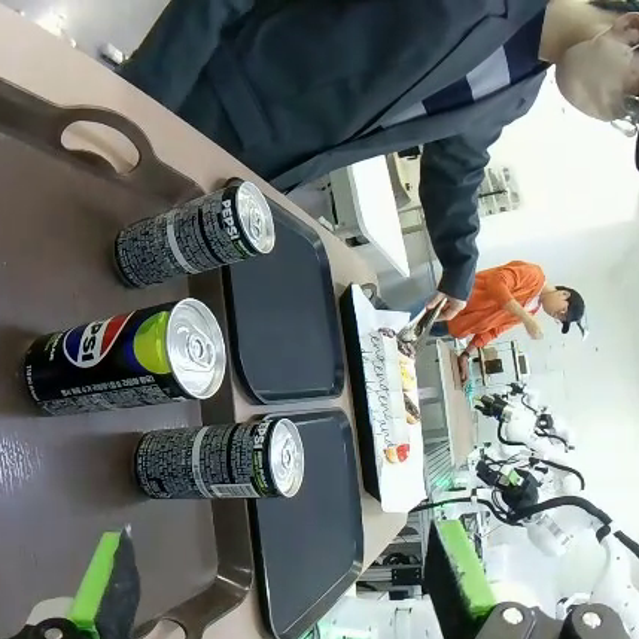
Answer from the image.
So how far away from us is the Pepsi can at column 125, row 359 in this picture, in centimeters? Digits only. 26.1
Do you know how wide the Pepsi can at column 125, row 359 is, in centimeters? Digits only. 4.8
